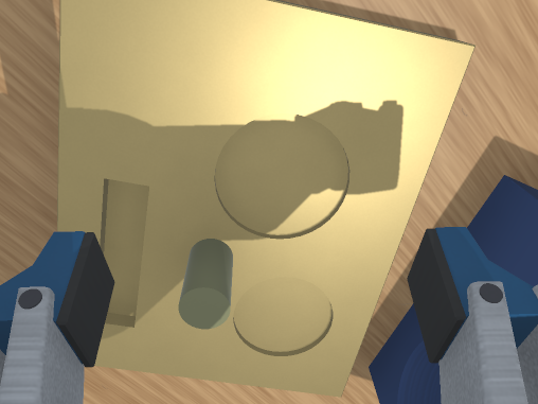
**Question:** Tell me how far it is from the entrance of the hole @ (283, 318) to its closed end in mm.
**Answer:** 3

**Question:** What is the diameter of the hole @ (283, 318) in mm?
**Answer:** 45

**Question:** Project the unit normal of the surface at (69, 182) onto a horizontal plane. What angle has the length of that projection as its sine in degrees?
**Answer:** 0

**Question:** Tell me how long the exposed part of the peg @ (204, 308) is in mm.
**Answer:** 34

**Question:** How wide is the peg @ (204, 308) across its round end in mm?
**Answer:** 18

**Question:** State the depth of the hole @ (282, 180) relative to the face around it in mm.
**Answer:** 3

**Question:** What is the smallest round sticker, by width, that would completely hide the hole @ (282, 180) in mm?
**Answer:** 52

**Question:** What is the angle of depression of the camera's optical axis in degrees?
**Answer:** 65

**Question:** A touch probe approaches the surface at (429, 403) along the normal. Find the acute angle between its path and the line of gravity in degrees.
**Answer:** 49

